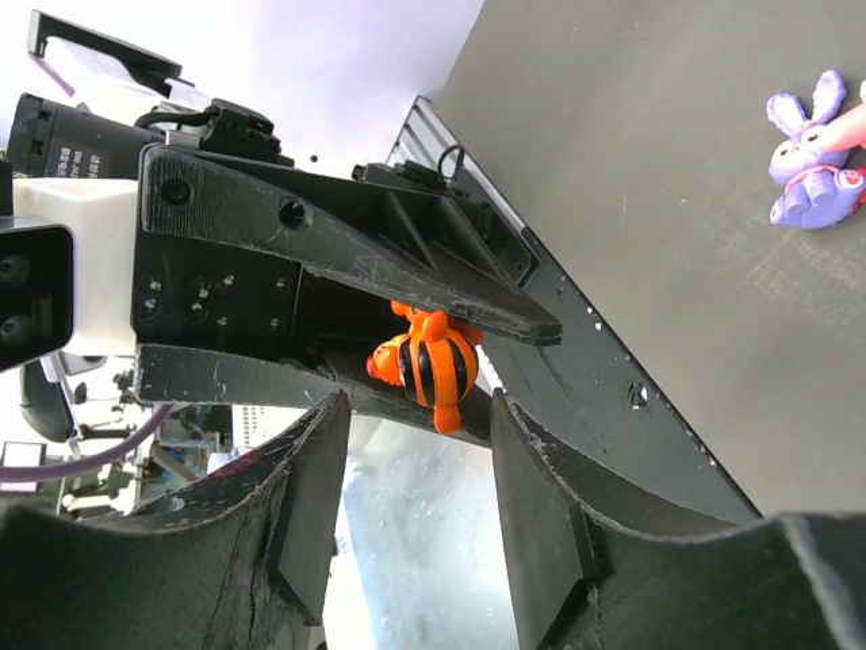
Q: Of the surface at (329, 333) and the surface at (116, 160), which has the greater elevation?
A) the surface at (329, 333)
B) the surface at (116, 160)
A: B) the surface at (116, 160)
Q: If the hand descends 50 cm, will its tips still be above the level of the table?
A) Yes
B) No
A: B) No
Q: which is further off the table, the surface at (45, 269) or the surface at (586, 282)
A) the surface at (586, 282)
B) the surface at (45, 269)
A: B) the surface at (45, 269)
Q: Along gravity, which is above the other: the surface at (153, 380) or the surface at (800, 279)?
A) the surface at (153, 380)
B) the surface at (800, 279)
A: A) the surface at (153, 380)
